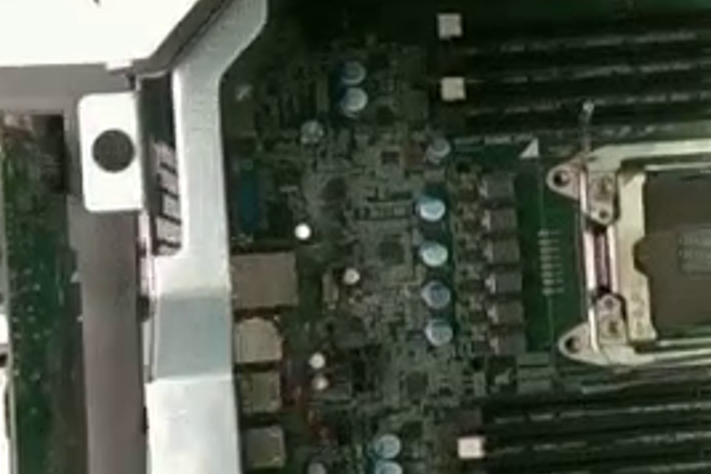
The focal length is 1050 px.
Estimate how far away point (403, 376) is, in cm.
35.2
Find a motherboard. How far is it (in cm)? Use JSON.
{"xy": [677, 326], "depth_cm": 35.1}
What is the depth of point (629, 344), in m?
0.35
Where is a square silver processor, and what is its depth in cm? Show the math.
Position in the image: (707, 259)
Opposite edges: (695, 142), (710, 360)
Apparent span = √((710 − 695)² + (360 − 142)²) = 219 px
Physical span ≈ 7.3 cm
Depth = focal length × physical span / apparent span = 1050 × 7.3 / 219 = 35.0 cm
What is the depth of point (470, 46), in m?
0.35
